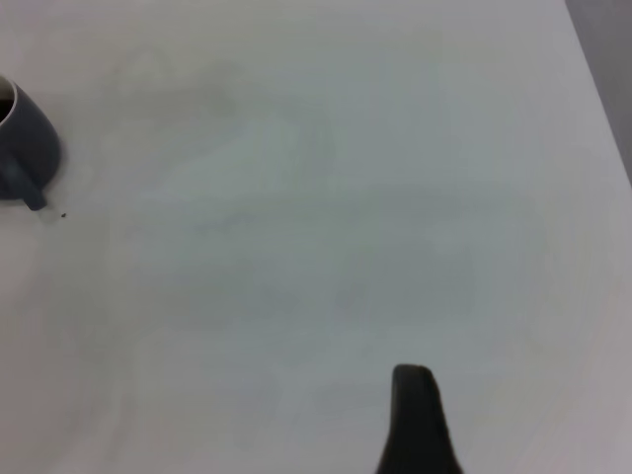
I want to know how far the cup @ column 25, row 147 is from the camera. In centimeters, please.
52.2cm.
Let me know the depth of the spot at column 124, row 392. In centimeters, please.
46.7cm.
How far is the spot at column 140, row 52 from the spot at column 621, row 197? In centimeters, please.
50.0cm.
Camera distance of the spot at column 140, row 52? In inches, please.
25.5in.
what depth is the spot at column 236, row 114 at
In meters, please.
0.604m.
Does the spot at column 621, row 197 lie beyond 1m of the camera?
No.
